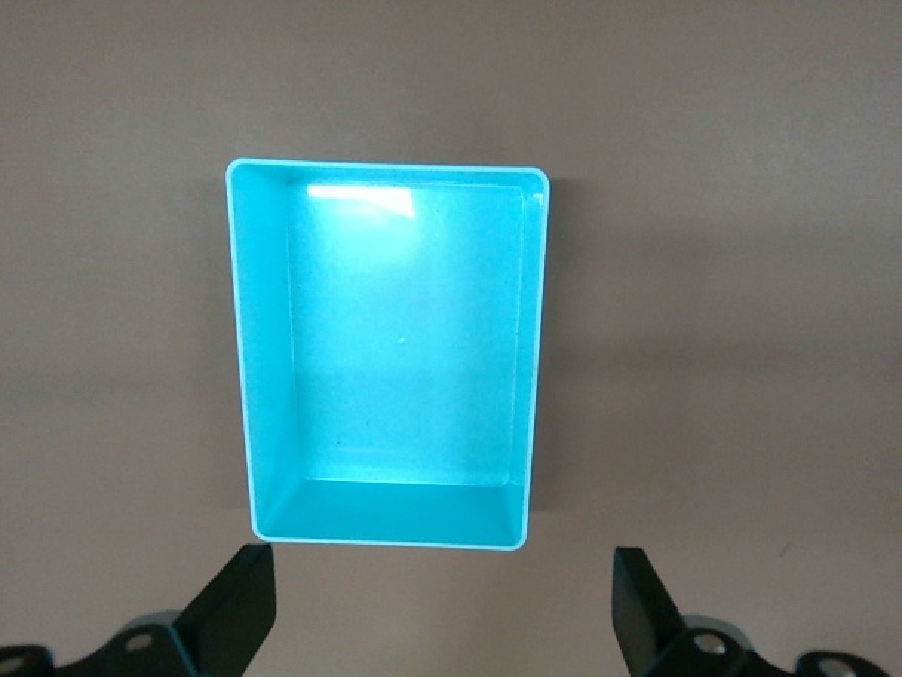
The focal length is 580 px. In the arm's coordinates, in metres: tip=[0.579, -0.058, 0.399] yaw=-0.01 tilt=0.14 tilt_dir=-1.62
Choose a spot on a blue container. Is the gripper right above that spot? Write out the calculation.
Blue container: at (264, 371)
Going straight down, the gripper lands at: (470, 332)
Gap right in the picture ≈ -0.180 m
Gap up in the picture ≈ -0.020 m
Picture right, in the arm's axes = (cos(yaw), sin(yaw)) = (cos(-0.01), sin(-0.01)) = (1.000, -0.010)
Picture up, in the arm's axes = (-sin(yaw), cos(yaw)) = (0.010, 1.000)
Move = gap right · picture right + gap up · picture up = -0.180 · (1.000, -0.010) + (-0.020) · (0.010, 1.000) = (-0.180, -0.018) m
New position = tip + move = (0.579, -0.058) + (-0.180, -0.018) = (0.399, -0.076) m
Distance to move = √((-0.180)² + (-0.018)²) = 0.181 m
Lined up (within 0.02 m)? 0.181 ≥ 0.02, so no
